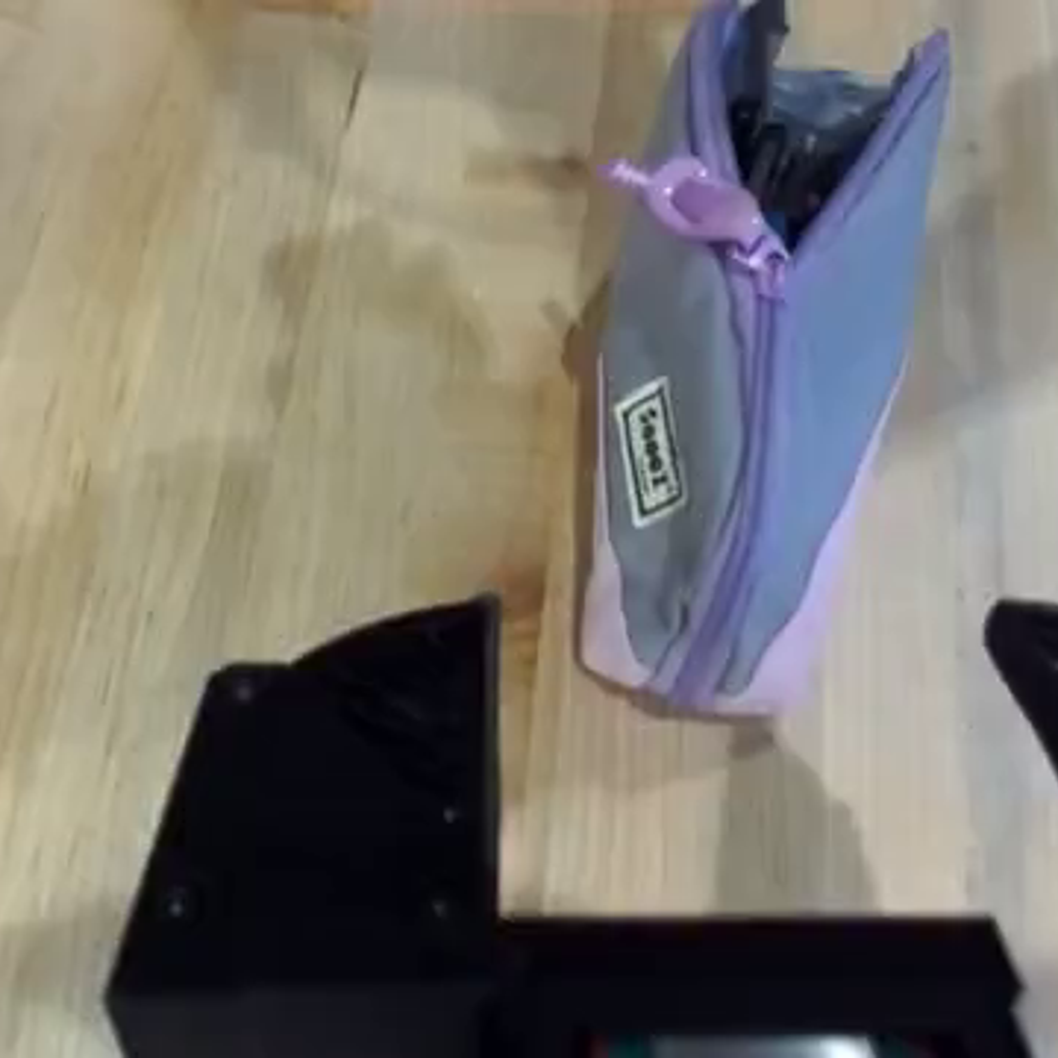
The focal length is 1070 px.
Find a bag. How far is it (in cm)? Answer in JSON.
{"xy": [753, 351], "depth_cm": 26.8}
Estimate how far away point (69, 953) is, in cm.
28.4
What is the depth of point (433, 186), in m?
0.388
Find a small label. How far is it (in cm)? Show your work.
Position in the image: (648, 430)
Endpoints: (641, 388), (661, 516)
Size in pixels = sqrt((661 - 641)^2 + (516 - 388)^2) = 130 px
Real size: about 3.7 cm
Distance from the camera = focal length * real size / size in pixels = 1070 * 3.7 / 130 = 30.5 cm
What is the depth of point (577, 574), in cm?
34.2
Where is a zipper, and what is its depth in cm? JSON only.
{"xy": [700, 201], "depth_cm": 27.0}
